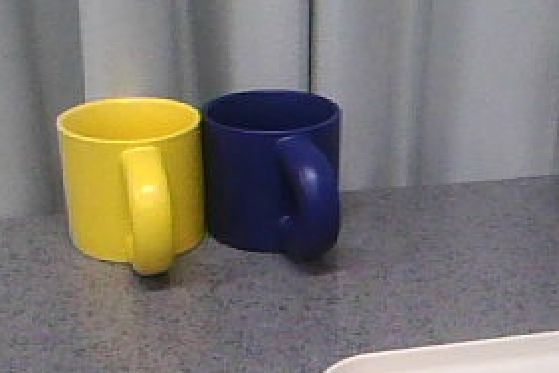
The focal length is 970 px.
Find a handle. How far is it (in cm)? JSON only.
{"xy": [143, 163], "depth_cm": 55.8}
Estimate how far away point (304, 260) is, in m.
0.604
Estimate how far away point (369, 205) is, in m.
0.683
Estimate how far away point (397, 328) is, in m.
0.528
